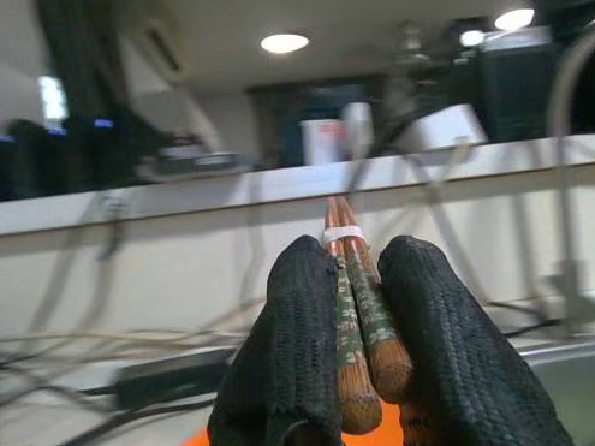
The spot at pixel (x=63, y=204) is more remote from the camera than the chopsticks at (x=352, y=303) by 0.483m.
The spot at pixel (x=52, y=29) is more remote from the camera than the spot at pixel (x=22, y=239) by 0.128m.
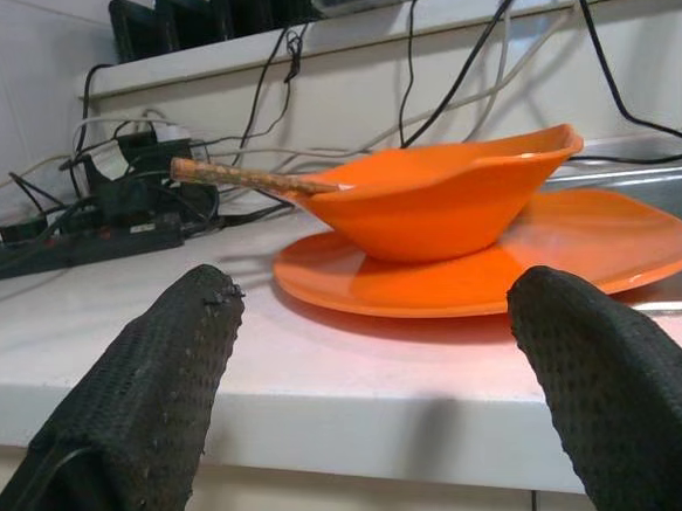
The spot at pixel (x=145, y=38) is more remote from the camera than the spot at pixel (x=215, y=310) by 0.717m.
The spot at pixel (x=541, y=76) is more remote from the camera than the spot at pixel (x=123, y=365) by 0.555m.
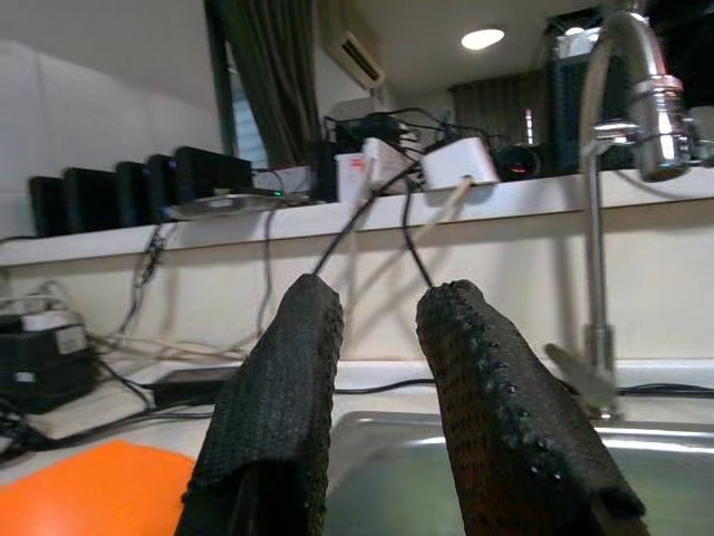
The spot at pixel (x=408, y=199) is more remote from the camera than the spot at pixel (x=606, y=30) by 0.177m.
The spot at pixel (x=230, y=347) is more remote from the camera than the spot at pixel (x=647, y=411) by 0.178m.
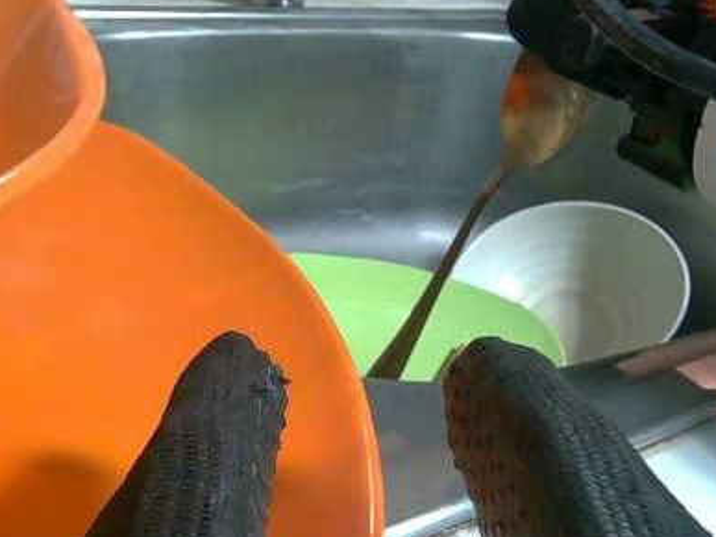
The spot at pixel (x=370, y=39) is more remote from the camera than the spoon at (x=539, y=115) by 0.305m.
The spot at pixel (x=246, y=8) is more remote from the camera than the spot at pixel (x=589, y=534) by 0.445m.
